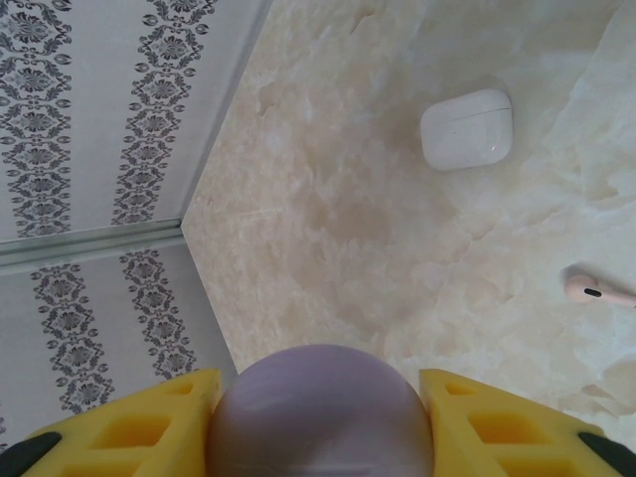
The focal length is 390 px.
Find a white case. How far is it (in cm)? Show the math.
Position in the image: (466, 130)
Edges: (420, 135), (512, 124)
Size in the image = sqrt((512 - 420)^2 + (135 - 124)^2) = 93 px
Actual size: about 5.7 cm
Distance from the camera = focal length * actual size / size in the image = 390 * 5.7 / 93 = 23.9 cm
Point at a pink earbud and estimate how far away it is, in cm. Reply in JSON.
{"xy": [598, 290], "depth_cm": 20.7}
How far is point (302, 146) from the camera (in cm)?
39.9
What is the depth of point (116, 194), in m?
0.623
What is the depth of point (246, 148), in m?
0.486
